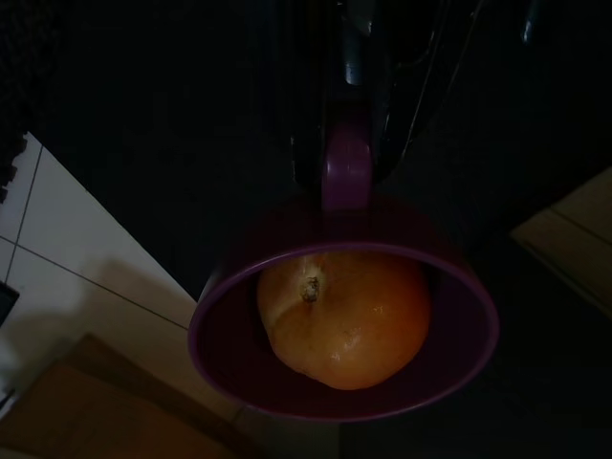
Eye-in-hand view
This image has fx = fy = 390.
What depth does the camera see pixel <92, 349> at?
A: 0.398m B: 0.828m
B
What depth does the camera see pixel <104, 207> at?
A: 1.372m B: 0.758m
B
What depth does the camera see pixel <208, 294> at?
A: 0.177m B: 0.309m C: 0.101m D: 0.538m
C
What depth does the camera see pixel <338, 125> at?
A: 0.055m B: 0.080m
B
